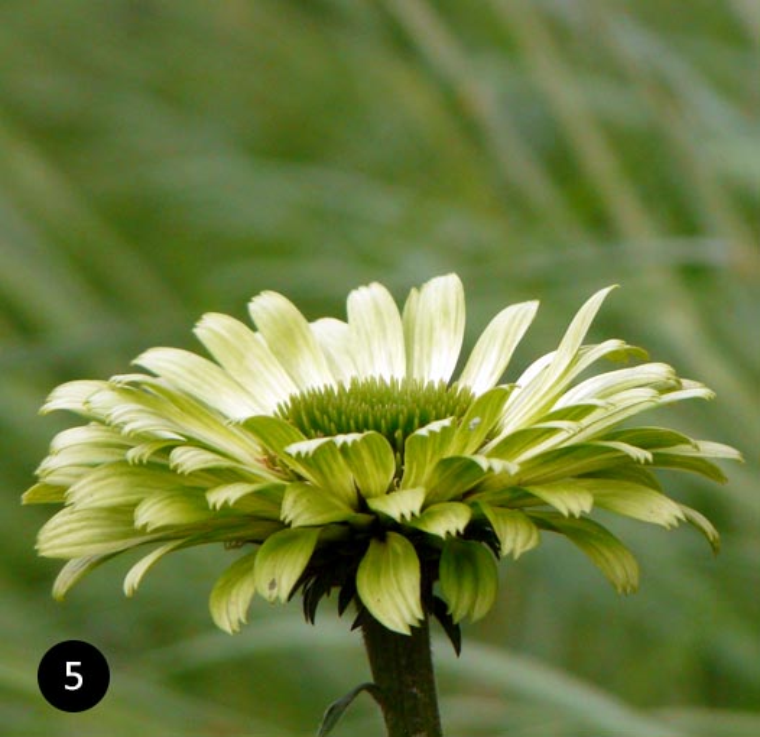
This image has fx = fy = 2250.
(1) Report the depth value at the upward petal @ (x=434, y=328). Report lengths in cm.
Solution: 35.0 cm
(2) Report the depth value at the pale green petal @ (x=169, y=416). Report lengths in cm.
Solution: 30.0 cm
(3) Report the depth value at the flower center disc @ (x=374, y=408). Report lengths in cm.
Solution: 32.0 cm
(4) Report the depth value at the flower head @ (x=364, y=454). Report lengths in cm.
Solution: 28.5 cm
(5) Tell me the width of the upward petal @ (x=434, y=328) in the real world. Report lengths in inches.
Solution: 0.4 in
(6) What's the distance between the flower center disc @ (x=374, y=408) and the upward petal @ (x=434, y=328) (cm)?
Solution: 3.3 cm
